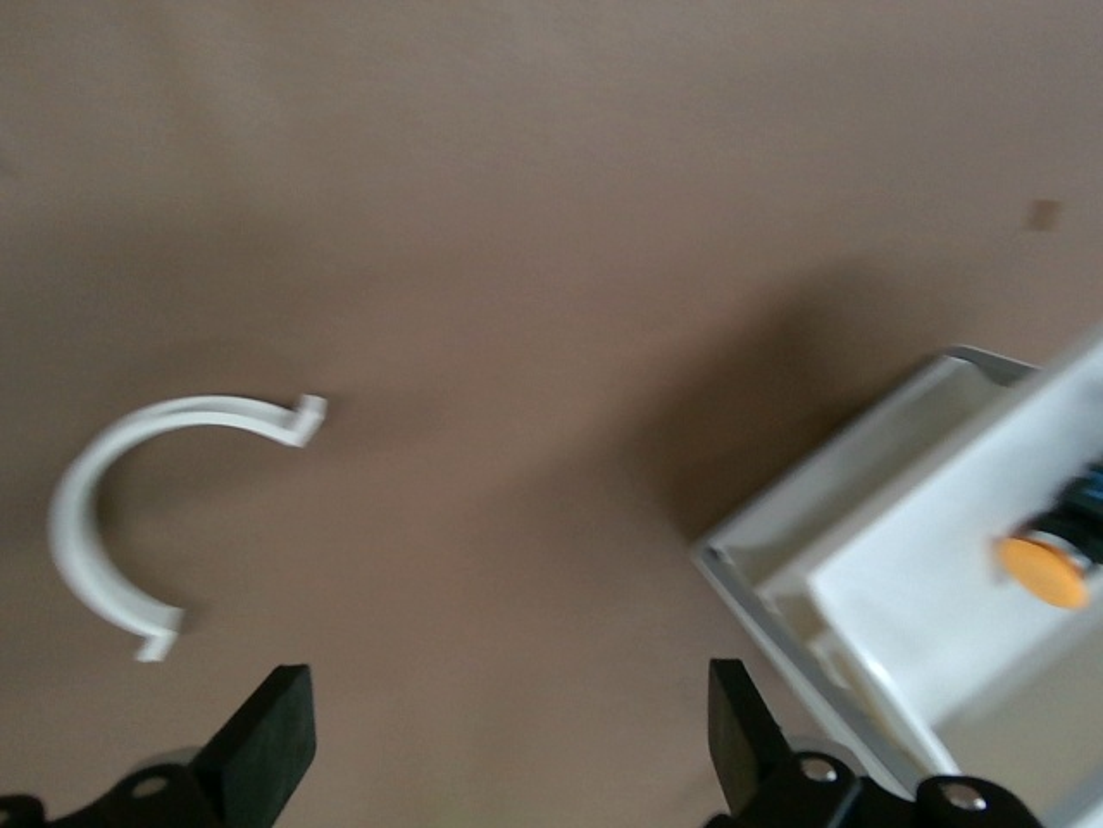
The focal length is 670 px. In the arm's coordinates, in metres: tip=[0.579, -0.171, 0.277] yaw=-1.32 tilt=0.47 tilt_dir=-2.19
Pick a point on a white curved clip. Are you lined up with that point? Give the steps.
White curved clip: at (90, 573)
Going straight down, the gripper lands at: (394, 338)
Gap right in the picture ≈ -0.190 m
Gap up in the picture ≈ -0.114 m
Picture right, in the arm's axes = (cos(yaw), sin(yaw)) = (cos(-1.32), sin(-1.32)) = (0.248, -0.969)
Picture up, in the arm's axes = (-sin(yaw), cos(yaw)) = (0.969, 0.248)
Move = gap right × picture right + gap up × picture up = -0.190 × (0.248, -0.969) + (-0.114) × (0.969, 0.248) = (-0.158, 0.156) m
Target = tip + move = (0.579, -0.171) + (-0.158, 0.156) = (0.421, -0.015) m
Length of the move = √((-0.158)² + 0.156²) = 0.222 m
Lined up (within 0.02 m)? 0.222 ≥ 0.02, so no
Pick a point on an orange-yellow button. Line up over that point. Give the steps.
Orange-yellow button: at (1040, 568)
Going straight down, the gripper lands at: (394, 338)
Gap right in the picture ≈ 0.344 m
Gap up in the picture ≈ -0.126 m
Picture right, in the arm's axes = (cos(yaw), sin(yaw)) = (cos(-1.32), sin(-1.32)) = (0.248, -0.969)
Picture up, in the arm's axes = (-sin(yaw), cos(yaw)) = (0.969, 0.248)
Move = gap right × picture right + gap up × picture up = 0.344 × (0.248, -0.969) + (-0.126) × (0.969, 0.248) = (-0.037, -0.365) m
Target = tip + move = (0.579, -0.171) + (-0.037, -0.365) = (0.542, -0.536) m
Length of the move = √((-0.037)² + (-0.365)²) = 0.367 m
Lined up already (within 0.02 m)? 0.367 ≥ 0.02, so no
